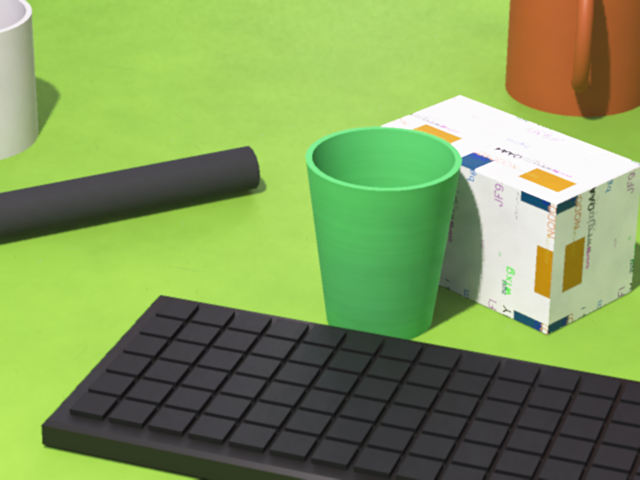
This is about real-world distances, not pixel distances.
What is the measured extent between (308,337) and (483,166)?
0.127 metres

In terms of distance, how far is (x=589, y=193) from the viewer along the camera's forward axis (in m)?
0.998

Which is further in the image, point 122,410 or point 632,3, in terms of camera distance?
point 632,3

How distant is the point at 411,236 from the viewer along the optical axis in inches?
38.27

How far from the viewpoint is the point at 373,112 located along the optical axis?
1.263m

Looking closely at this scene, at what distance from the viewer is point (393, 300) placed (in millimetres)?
990

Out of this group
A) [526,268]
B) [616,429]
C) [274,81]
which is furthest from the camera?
[274,81]

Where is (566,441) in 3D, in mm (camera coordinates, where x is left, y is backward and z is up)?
(-107, -894, -88)

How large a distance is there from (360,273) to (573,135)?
29.5 cm

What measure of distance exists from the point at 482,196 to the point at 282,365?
0.139 m

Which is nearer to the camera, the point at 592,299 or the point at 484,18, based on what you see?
the point at 592,299

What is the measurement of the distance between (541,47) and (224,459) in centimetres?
45.7

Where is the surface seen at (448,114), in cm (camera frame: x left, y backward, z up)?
(-6.7, -107.6, 6.6)

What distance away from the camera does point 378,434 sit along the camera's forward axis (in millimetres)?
897

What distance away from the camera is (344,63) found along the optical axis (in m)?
1.335

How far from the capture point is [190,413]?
0.911 m

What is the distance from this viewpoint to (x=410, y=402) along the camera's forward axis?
0.922m
